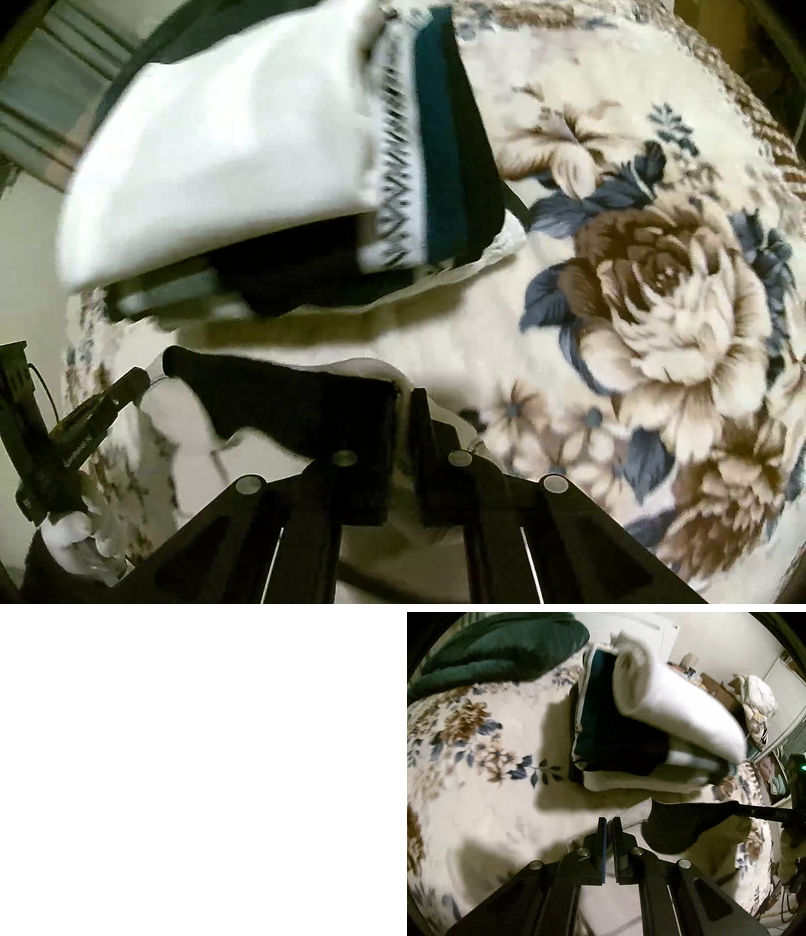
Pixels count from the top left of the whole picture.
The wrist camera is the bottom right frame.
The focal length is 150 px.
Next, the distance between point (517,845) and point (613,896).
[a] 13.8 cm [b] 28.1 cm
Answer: [a] 13.8 cm
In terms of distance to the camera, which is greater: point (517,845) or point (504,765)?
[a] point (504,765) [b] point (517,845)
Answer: [a] point (504,765)
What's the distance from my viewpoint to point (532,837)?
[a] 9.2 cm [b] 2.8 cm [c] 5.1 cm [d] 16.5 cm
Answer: [d] 16.5 cm
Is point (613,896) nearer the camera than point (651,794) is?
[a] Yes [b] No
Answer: [a] Yes
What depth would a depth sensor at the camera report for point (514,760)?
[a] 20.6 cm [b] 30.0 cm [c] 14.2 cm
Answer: [a] 20.6 cm
